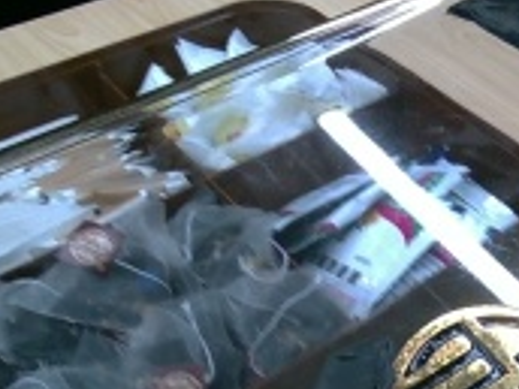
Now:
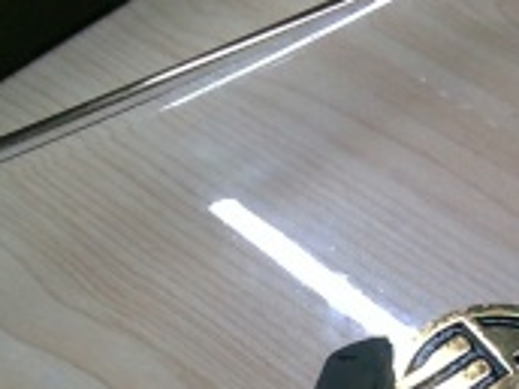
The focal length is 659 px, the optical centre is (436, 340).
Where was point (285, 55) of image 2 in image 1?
out of view
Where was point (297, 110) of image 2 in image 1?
out of view
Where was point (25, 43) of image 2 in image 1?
out of view
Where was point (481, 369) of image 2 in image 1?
moved
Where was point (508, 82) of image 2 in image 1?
out of view
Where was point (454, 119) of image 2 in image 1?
out of view
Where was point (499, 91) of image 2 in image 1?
out of view
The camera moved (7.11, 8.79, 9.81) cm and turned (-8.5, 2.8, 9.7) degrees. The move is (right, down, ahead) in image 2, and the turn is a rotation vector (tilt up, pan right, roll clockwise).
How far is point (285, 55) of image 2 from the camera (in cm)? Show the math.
In image 1: out of view, so can't triangulate
Depth: about 20.4 cm
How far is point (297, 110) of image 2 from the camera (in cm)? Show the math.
In image 1: out of view, so can't triangulate
Depth: about 19.2 cm
